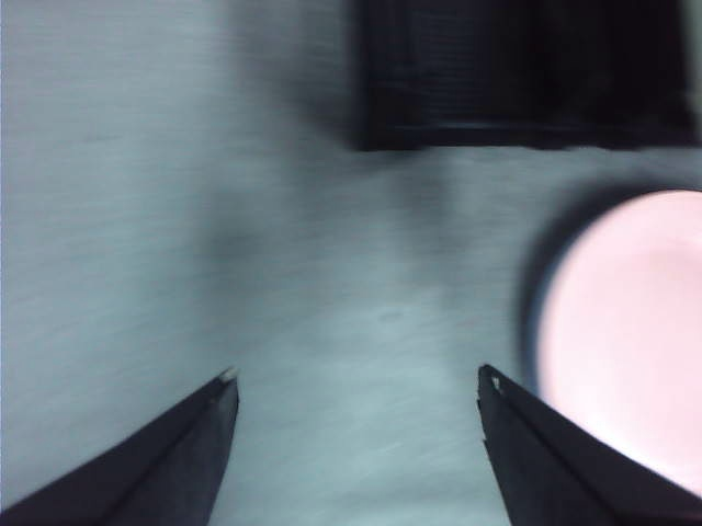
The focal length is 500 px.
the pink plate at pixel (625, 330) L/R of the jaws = Right
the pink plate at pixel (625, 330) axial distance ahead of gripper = 16.1 cm
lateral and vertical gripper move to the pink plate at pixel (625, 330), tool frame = Right by 15.8 cm, down by 7.1 cm
